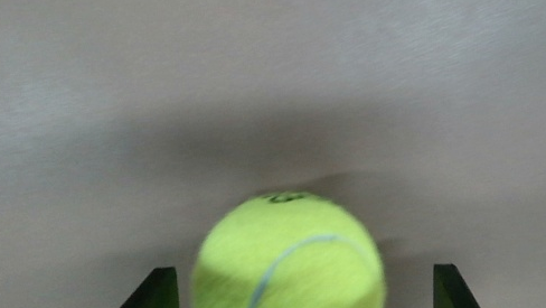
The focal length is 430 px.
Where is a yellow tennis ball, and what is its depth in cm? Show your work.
Location: (289, 276)
Edges: (193, 287), (384, 287)
Span in pixels = 384 - 193 = 191 px
Actual span ≈ 6.2 cm
Distance = focal length × actual span / span in pixels = 430 × 6.2 / 191 = 14.0 cm
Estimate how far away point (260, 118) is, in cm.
18.3
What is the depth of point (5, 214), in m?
0.188
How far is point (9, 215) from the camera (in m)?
0.188
